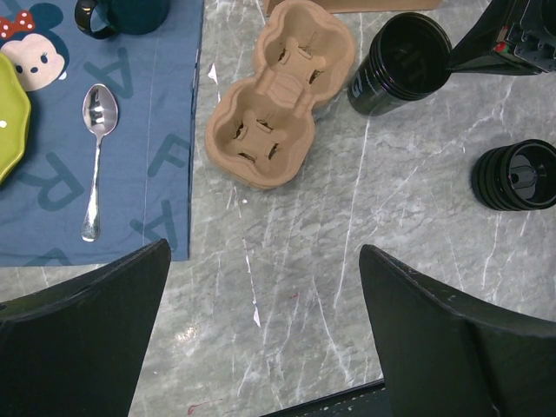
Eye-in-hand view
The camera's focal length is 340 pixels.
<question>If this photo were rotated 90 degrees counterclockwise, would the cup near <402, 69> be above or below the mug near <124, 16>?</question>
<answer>above</answer>
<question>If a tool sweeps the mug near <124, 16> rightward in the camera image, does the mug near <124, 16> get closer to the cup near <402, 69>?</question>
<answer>yes</answer>
